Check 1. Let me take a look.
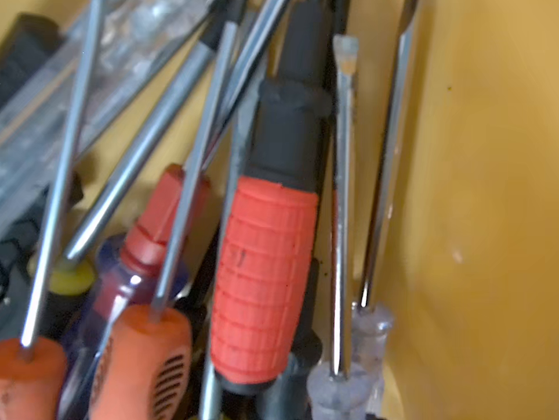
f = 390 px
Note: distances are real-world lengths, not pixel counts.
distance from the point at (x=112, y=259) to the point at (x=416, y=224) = 0.070 metres
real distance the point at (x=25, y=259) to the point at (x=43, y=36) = 0.043 metres
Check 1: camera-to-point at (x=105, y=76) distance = 0.086 metres
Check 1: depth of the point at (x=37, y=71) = 0.087 metres
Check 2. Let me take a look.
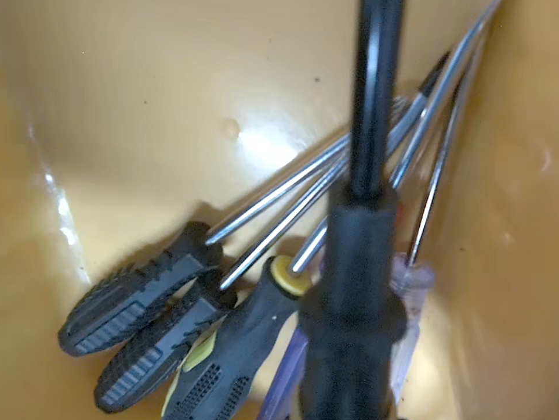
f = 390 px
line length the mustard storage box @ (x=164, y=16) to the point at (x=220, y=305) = 0.082 metres
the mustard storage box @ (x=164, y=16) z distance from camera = 0.118 metres
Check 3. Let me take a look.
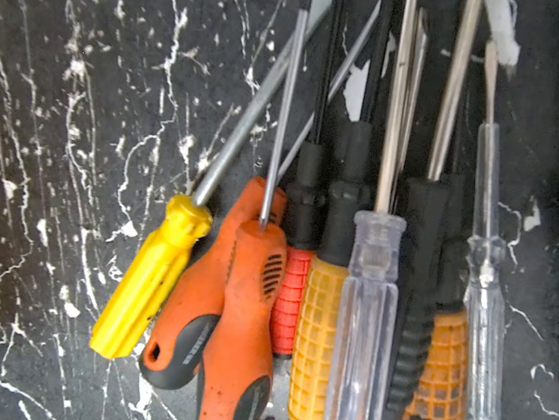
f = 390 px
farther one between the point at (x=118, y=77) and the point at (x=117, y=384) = The point at (x=117, y=384)
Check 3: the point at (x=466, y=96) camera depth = 0.120 metres
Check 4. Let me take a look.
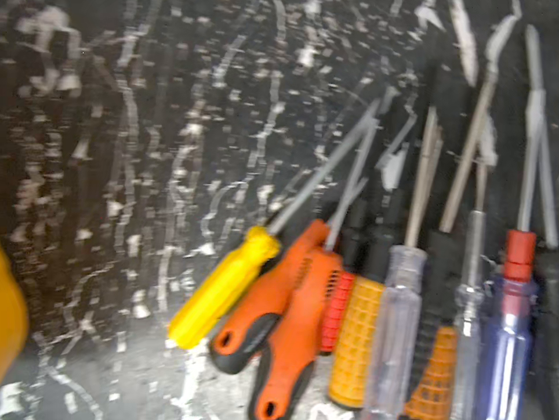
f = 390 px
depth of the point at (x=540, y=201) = 0.178 metres
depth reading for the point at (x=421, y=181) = 0.176 metres
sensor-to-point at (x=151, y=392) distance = 0.230 metres
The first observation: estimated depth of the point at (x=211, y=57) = 0.087 metres
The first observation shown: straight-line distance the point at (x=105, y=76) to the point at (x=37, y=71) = 0.013 metres
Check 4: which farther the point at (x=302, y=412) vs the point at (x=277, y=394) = The point at (x=302, y=412)
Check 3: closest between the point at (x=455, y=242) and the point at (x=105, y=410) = The point at (x=455, y=242)
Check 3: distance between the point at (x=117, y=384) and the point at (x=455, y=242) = 0.165 metres
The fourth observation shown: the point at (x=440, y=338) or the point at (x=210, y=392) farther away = The point at (x=210, y=392)
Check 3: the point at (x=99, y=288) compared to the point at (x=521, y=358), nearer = The point at (x=521, y=358)
